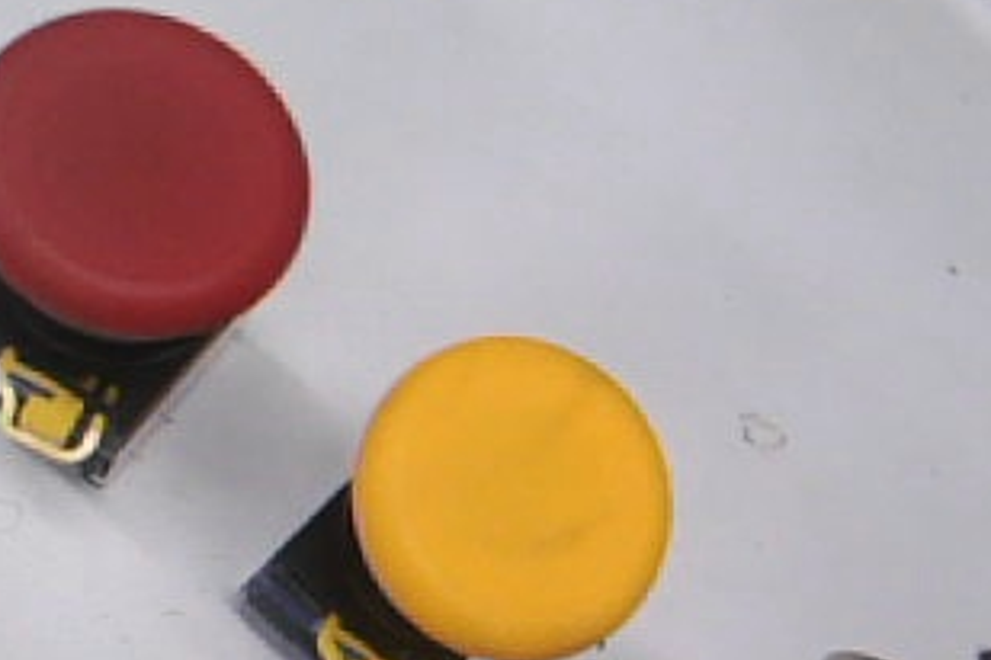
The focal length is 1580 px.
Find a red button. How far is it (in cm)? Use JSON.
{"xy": [129, 155], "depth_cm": 17.5}
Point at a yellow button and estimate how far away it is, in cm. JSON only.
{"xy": [514, 498], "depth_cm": 18.0}
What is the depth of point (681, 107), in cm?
28.9
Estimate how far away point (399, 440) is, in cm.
17.8
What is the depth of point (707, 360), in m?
0.278
